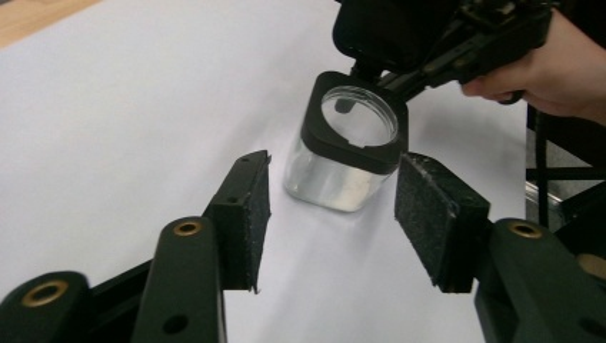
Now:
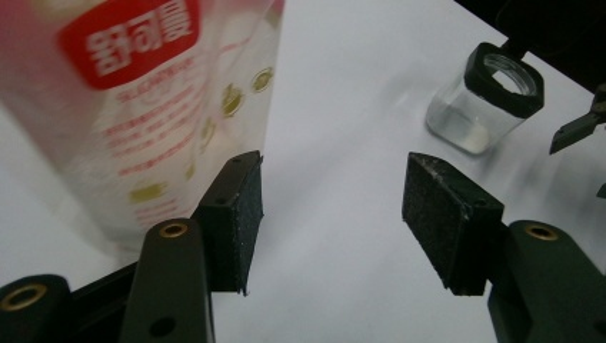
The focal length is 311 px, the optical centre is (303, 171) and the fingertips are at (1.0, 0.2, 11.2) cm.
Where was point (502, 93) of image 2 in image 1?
[351, 151]
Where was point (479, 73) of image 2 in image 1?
[317, 133]
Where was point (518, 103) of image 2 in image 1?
[372, 160]
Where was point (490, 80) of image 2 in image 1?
[333, 138]
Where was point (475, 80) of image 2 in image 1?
[315, 143]
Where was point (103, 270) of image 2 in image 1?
out of view
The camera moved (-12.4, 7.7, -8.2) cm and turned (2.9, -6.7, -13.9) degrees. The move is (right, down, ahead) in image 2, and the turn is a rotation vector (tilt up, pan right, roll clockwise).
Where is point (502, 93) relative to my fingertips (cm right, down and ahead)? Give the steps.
Match in image 1: (351, 151)
Lens distortion: small
Without the rotation = (351, 151) rotated by (-2.9, 6.7, 13.9) degrees = (390, 183)
Parallax in x = 390 − 502 = -112 px
Pixels from centre = 390 − 303 = 87 px
Depth = (focal length × move right − pixels from centre × move ahead) / parallax = (311 × (-12.4) − 87 × (-8.2)) / (-112) = (-3856.4 − (-713.4)) / (-112) = -3143 / (-112) = 28.1 cm
Right of the camera ≈ 18.2 cm
Down from the camera ≈ -7.1 cm
Offset = (right, down, depth) − fingertips = (18.2, -7.1, 28.1) − (1.0, 0.2, 11.2) = (17.2, -7.3, 16.9) cm
Is that point where the fingertips would close? no
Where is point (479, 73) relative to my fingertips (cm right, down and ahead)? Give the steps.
Match in image 1: (317, 133)
Lens distortion: small
Without the rotation = (317, 133) rotated by (-2.9, 6.7, 13.9) degrees = (360, 157)
Parallax in x = 360 − 479 = -119 px
Pixels from centre = 360 − 303 = 57 px
Depth = (focal length × move right − pixels from centre × move ahead) / parallax = (311 × (-12.4) − 57 × (-8.2)) / (-119) = (-3856.4 − (-467.4)) / (-119) = -3389 / (-119) = 28.5 cm
Right of the camera ≈ 16.3 cm
Down from the camera ≈ -9.1 cm
Offset = (right, down, depth) − fingertips = (16.3, -9.1, 28.5) − (1.0, 0.2, 11.2) = (15.3, -9.3, 17.3) cm
Is that point where the fingertips would close? no
